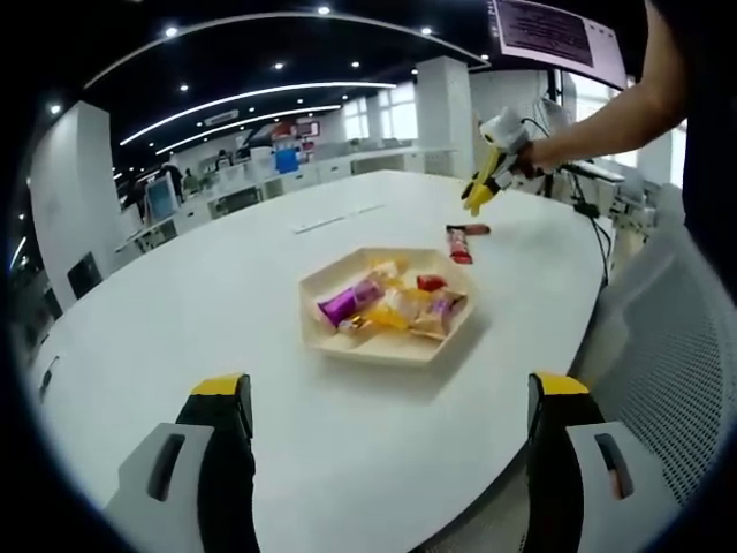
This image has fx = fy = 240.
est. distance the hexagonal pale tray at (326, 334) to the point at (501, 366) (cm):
18.4
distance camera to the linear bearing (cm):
Not in the image
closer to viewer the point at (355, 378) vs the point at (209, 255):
point at (355, 378)
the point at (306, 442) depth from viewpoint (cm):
15.5
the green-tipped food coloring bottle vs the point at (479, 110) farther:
Green-tipped food coloring bottle not visible
